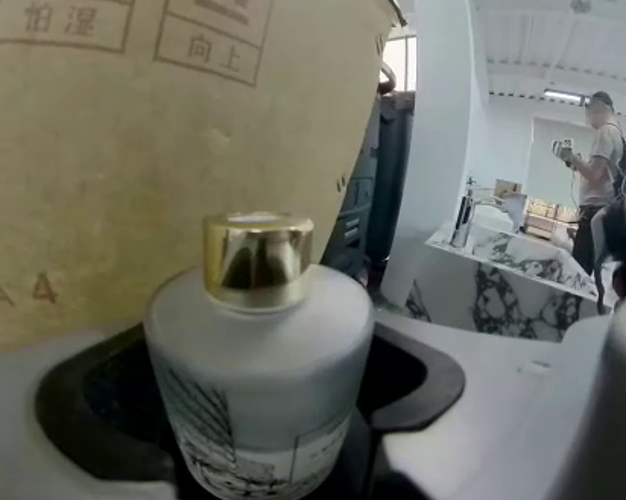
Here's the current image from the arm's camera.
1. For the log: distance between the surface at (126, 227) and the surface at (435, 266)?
82.4 centimeters
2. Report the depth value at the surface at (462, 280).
69.5 centimeters
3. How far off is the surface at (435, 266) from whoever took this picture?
74.8 centimeters
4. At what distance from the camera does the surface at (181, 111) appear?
7.4 centimeters
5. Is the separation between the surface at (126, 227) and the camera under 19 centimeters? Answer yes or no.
yes
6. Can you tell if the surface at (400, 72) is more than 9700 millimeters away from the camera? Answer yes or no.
no
